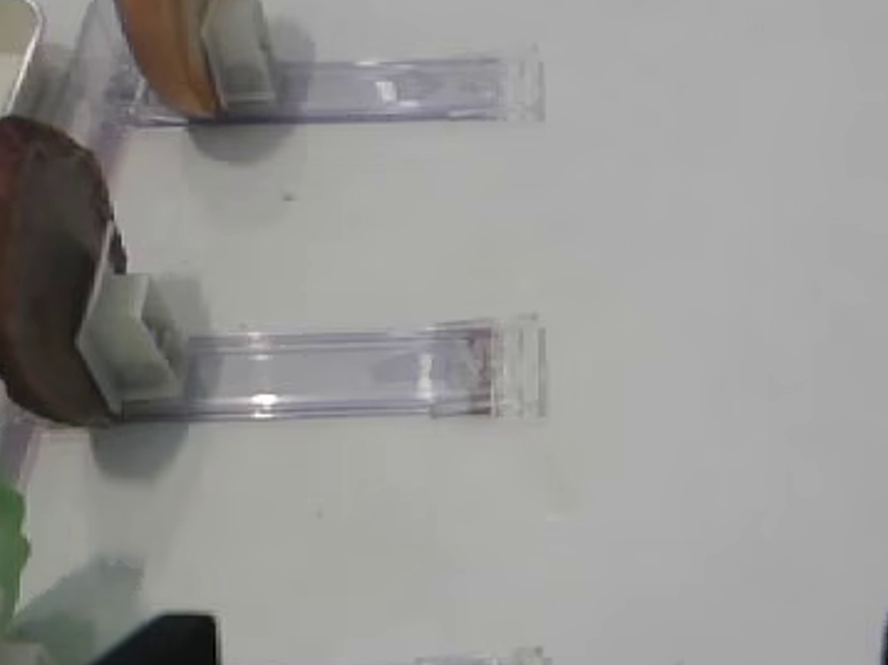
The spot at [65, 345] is 4.4cm above the table.
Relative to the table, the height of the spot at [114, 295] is 4.1cm.
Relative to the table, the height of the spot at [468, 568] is 0.0cm.
